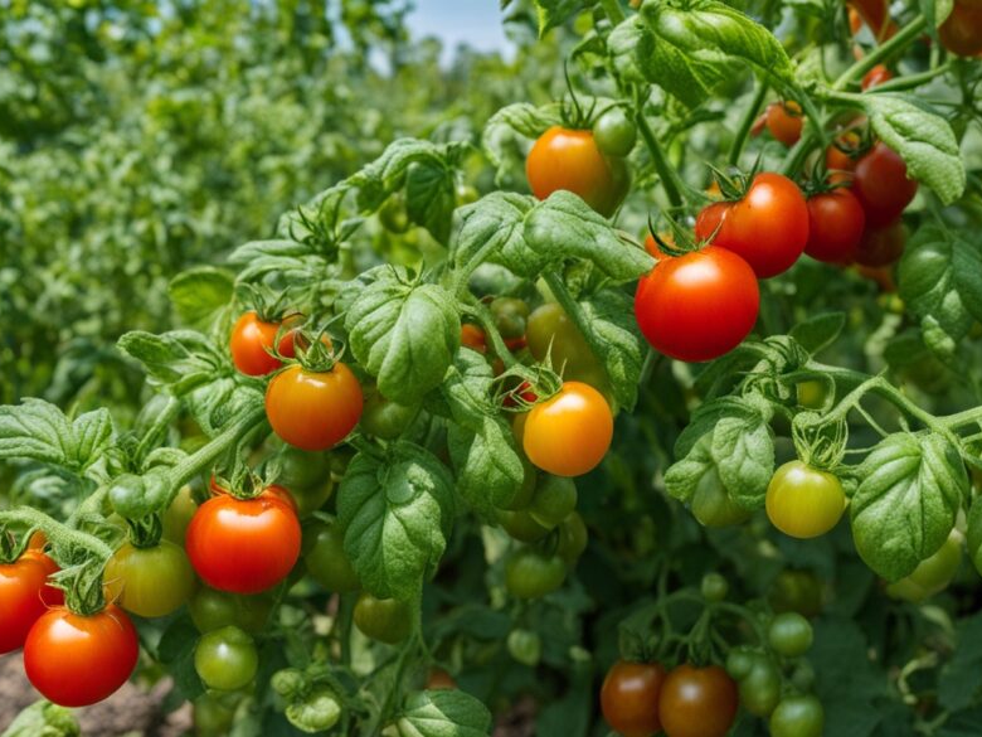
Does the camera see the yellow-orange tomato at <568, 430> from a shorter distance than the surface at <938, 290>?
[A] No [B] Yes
B
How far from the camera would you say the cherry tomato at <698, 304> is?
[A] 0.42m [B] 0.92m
A
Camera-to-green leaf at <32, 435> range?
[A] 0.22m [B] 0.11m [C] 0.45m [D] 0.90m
C
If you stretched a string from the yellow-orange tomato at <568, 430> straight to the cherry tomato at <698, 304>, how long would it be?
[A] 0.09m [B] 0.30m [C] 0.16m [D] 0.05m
D
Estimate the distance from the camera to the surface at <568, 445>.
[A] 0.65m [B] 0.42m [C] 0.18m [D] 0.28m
B
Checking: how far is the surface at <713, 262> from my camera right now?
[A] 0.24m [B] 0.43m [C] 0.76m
B
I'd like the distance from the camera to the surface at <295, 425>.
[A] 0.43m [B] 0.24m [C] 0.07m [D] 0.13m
A
